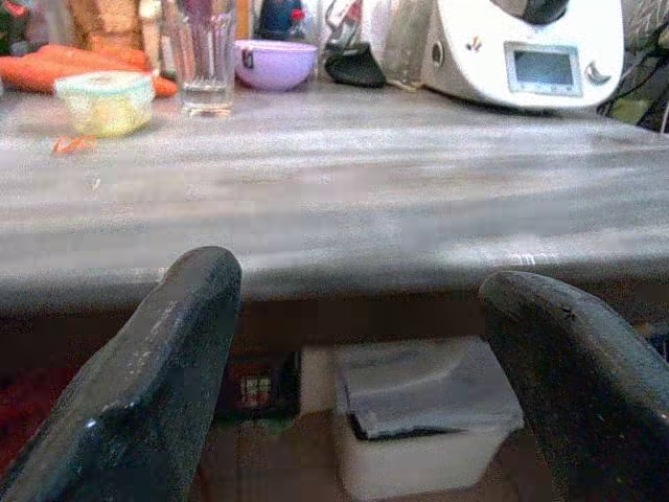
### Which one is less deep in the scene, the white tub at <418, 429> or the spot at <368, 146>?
spot at <368, 146>

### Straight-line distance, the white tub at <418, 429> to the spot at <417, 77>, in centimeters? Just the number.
61

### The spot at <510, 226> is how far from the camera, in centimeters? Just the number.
28

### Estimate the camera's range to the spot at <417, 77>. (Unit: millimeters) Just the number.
760

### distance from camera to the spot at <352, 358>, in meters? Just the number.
0.79

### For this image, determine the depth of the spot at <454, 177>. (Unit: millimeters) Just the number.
355

